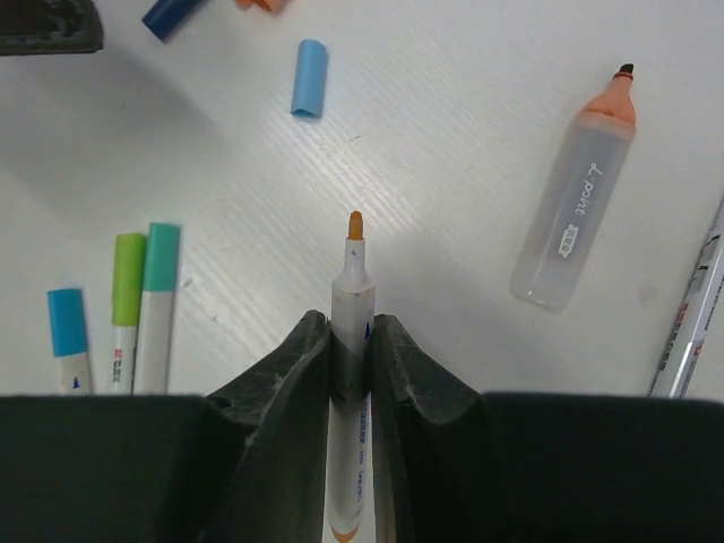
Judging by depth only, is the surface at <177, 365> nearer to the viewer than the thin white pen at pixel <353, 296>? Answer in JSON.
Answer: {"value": false}
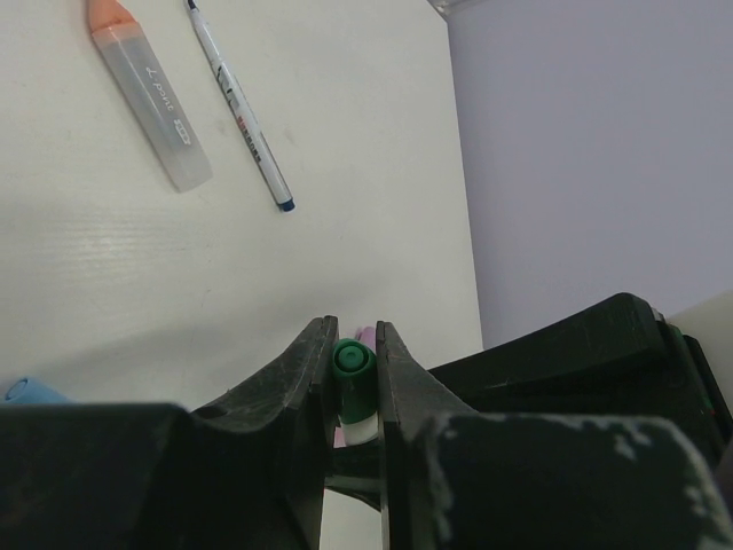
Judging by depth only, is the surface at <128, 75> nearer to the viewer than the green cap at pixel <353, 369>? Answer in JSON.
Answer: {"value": false}
